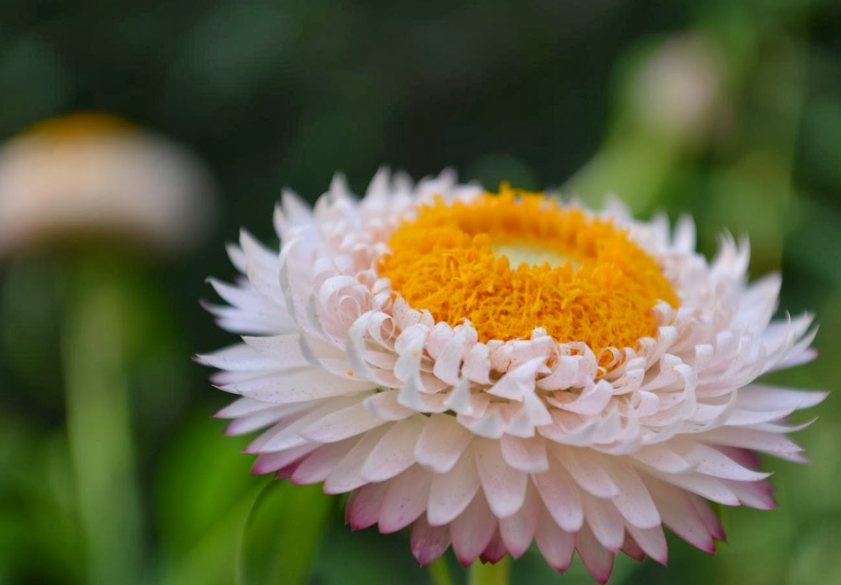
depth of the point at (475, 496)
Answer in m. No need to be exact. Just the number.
0.09
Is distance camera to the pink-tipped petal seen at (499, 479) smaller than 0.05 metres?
no
